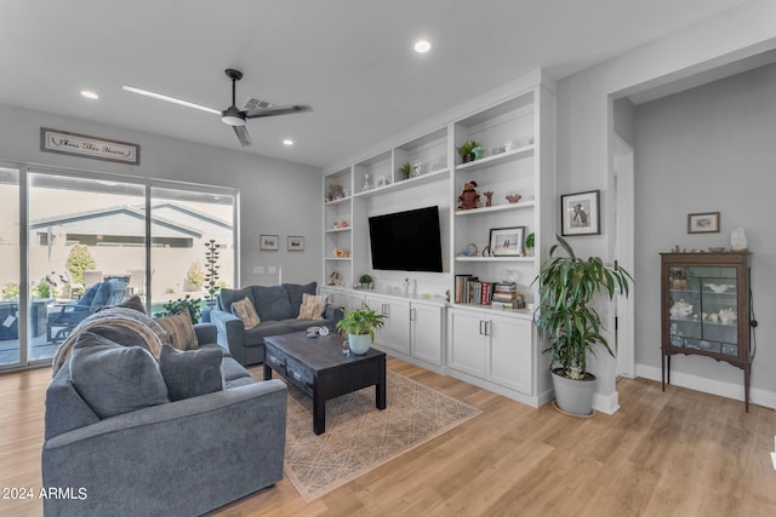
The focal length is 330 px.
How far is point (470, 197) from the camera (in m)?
3.662
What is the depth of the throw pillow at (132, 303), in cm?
294.0
